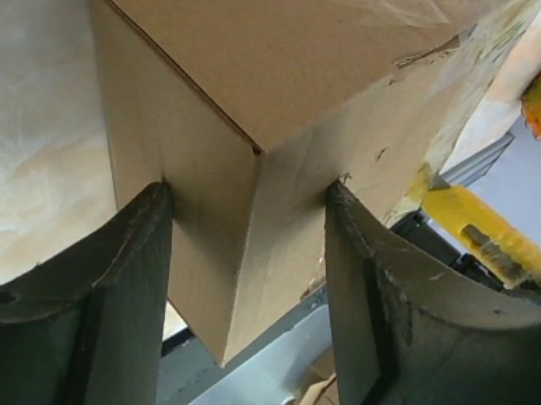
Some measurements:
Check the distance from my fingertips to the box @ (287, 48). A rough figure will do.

56 mm

